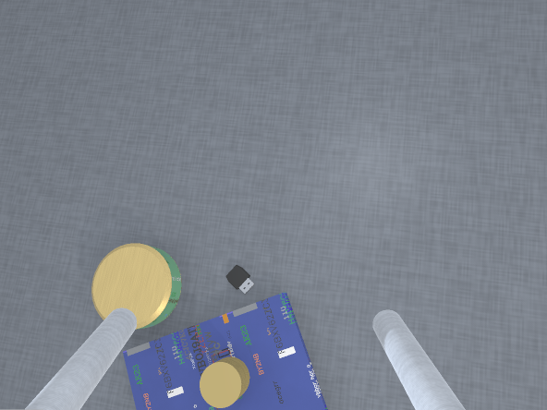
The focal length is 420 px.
Which is the more faraway one, the book at (220,337) or the spot at pixel (66,0)?
Answer: The spot at pixel (66,0).
Which is the more faraway one, the plug at (239,279) or the cylinder at (224,381)?
Answer: The plug.
i need the depth for the can at (137,283)
Answer in meters. Round it.
Answer: 0.42 metres.
whats closer to the camera the spot at pixel (339,7) or the spot at pixel (494,189)
Answer: The spot at pixel (494,189).
Let me know the depth of the spot at pixel (382,354). Answer in meters. Round it.
Answer: 0.40 metres.
